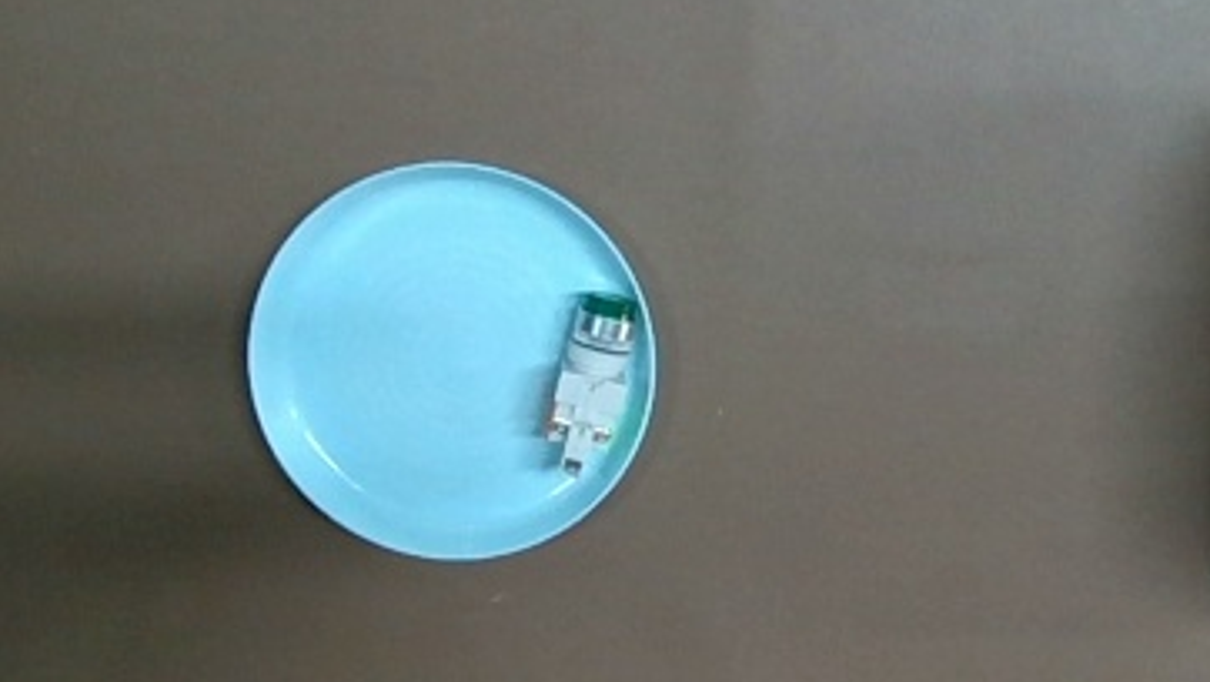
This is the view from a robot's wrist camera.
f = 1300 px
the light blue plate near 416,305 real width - 7 in
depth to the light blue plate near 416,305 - 24 in
